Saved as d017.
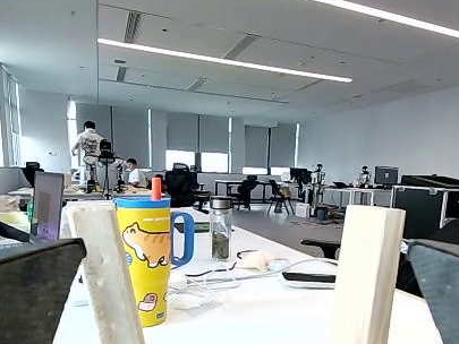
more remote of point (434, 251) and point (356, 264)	Point (356, 264).
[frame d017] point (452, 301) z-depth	2.5 in.
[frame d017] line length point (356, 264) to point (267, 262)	27.4 in.
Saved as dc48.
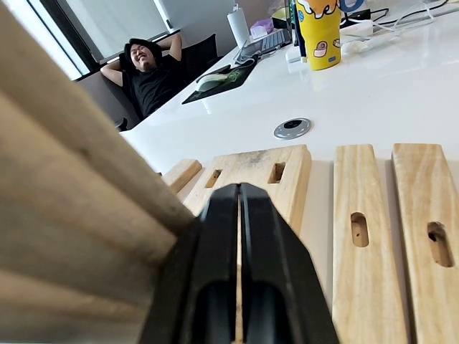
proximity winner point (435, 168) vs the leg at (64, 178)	The leg at (64, 178).
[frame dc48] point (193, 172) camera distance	13.4 in.
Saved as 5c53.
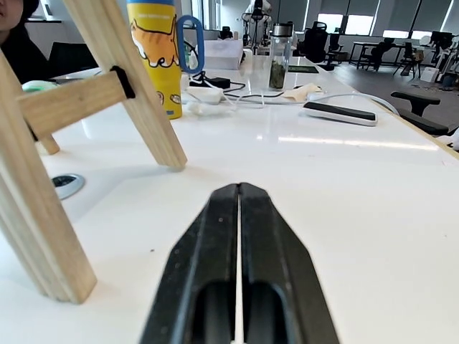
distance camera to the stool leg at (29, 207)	4.4 in.
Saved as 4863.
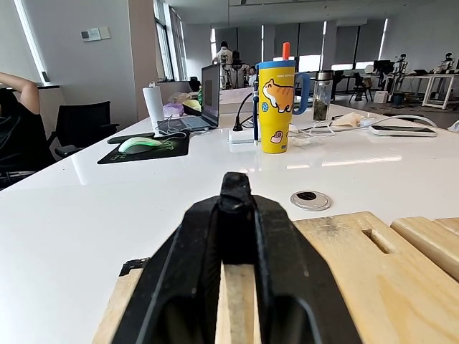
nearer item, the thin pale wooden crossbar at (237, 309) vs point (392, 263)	The thin pale wooden crossbar at (237, 309).
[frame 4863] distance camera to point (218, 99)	34.5 in.
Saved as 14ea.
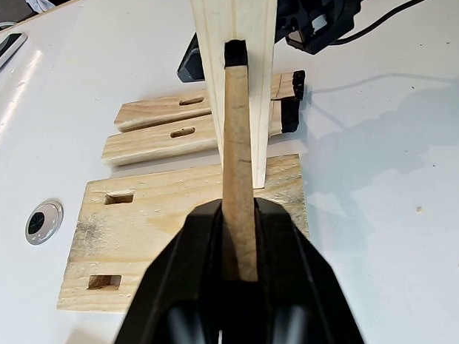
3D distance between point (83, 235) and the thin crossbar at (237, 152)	8.9 in.
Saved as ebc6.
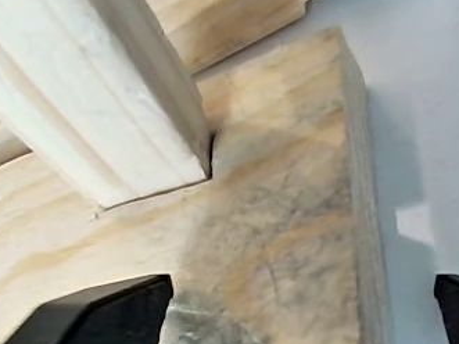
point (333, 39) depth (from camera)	4.7 in.
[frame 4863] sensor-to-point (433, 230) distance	8.3 in.
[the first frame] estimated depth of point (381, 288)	7.5 in.
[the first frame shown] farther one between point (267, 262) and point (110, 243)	Point (267, 262).
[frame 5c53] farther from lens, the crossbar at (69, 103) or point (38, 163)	The crossbar at (69, 103).
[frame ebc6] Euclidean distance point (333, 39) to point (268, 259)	2.5 in.
